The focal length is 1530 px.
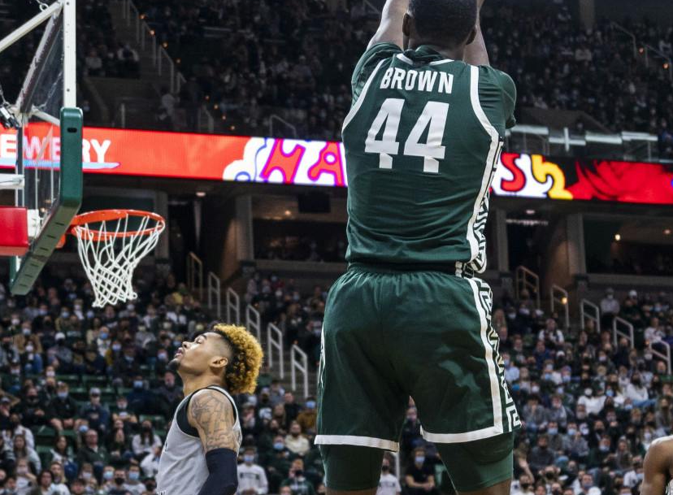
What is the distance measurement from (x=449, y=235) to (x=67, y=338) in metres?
20.0

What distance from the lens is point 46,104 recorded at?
1187 centimetres

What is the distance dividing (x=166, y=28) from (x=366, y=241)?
94.2 ft

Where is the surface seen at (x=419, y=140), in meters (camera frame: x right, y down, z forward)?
(0.25, -0.32, 4.66)

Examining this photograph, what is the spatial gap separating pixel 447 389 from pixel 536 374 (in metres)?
22.4

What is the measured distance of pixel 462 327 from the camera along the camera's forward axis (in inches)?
178

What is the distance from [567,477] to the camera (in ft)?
73.8

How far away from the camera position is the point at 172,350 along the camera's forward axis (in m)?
24.4

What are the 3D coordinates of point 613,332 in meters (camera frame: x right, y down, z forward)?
(5.48, 1.69, 30.03)

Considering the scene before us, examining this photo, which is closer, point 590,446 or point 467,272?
point 467,272

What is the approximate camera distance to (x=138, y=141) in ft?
91.6

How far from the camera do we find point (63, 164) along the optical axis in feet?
35.2

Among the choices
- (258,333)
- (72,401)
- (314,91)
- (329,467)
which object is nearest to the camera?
(329,467)

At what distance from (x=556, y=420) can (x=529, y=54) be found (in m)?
13.0

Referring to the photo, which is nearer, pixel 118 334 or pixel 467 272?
pixel 467 272

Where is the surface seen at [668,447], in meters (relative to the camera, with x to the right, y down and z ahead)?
(1.49, 0.90, 6.77)

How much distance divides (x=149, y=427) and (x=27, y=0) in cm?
1340

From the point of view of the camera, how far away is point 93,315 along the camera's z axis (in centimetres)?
2538

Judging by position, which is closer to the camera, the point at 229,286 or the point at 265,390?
the point at 265,390

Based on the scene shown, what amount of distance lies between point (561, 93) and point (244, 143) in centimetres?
935

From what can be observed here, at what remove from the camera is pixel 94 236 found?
18.4 metres

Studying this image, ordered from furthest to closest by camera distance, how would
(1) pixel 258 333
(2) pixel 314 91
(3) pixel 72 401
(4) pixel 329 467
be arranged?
(2) pixel 314 91 > (1) pixel 258 333 > (3) pixel 72 401 > (4) pixel 329 467

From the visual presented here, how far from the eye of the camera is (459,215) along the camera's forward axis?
467 centimetres
